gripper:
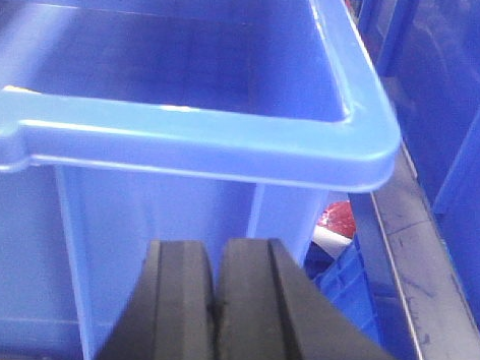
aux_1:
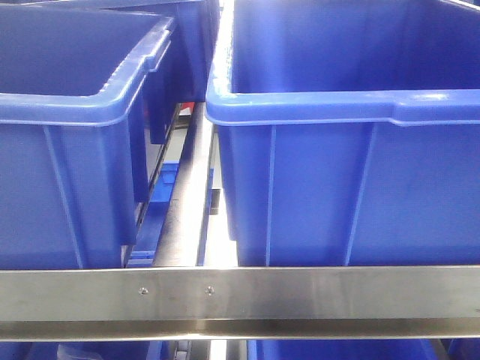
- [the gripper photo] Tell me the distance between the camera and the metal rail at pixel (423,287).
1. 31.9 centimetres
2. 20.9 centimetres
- 1
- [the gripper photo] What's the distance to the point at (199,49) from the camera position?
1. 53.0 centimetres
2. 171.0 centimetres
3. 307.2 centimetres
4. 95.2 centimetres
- 1
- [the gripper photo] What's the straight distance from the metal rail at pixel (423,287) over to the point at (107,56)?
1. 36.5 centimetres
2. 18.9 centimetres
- 1
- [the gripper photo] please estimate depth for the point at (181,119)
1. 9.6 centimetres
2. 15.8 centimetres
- 2
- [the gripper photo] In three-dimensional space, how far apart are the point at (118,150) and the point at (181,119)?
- 2.2 centimetres
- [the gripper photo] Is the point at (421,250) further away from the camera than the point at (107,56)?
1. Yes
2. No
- 2
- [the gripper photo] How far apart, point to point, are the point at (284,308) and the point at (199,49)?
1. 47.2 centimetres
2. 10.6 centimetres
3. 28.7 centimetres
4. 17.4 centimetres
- 1
